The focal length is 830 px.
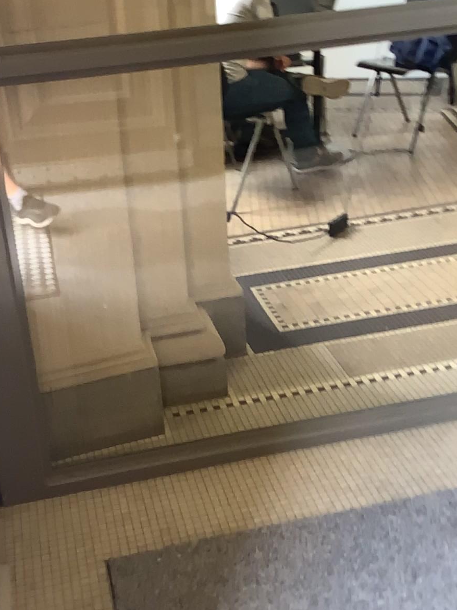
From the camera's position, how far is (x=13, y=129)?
6.49ft

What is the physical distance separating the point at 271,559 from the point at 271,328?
3.57 ft

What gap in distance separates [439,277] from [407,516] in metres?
1.44

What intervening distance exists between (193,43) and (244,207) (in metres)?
2.20

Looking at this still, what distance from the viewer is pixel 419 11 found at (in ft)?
6.50

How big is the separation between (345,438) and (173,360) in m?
0.56

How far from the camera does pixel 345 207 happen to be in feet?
13.3

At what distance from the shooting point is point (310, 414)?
249cm

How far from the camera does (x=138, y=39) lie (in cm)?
184

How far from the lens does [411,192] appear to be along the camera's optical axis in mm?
4219

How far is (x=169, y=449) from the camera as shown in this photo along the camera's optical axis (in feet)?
7.81

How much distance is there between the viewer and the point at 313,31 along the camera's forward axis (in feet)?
6.05

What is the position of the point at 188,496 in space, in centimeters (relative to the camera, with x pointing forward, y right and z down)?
(223, -11, 51)

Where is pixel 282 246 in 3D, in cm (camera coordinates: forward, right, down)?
(367, 24, -26)

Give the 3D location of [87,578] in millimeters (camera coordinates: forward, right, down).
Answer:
(1971, -335, 649)

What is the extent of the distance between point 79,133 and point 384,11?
0.80 m

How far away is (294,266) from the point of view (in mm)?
3494
